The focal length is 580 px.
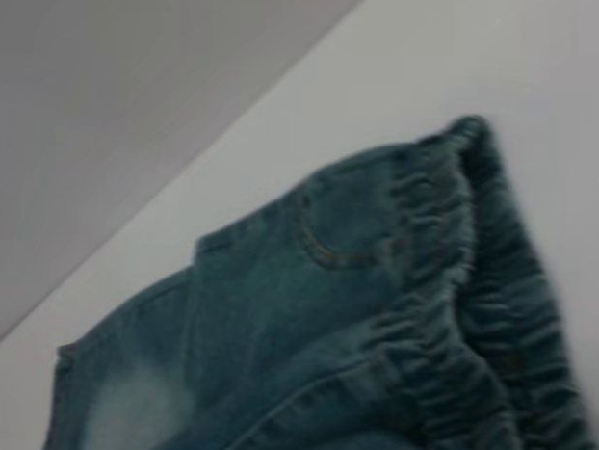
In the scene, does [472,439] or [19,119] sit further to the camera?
[19,119]

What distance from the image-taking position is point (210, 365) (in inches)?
15.85

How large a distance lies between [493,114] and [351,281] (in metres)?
0.117

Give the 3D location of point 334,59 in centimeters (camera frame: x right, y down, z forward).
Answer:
(2.6, -12.3, 43.5)

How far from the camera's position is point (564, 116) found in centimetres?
27.5

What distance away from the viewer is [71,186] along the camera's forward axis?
560 millimetres

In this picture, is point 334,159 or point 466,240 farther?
point 334,159

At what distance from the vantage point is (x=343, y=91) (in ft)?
1.354

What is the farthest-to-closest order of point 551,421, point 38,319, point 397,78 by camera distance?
point 38,319
point 397,78
point 551,421

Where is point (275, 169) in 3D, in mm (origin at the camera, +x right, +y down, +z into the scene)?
(-18, -43, 443)

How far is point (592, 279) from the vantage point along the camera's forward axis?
24.0cm

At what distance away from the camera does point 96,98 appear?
1.545ft

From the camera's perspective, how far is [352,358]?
28.5 centimetres

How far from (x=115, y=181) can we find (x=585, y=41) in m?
0.427

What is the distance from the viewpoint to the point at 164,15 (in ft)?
1.362

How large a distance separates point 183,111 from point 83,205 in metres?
0.166

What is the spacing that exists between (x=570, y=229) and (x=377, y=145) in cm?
14.1

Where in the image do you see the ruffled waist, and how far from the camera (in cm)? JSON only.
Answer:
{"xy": [448, 283], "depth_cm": 25.3}
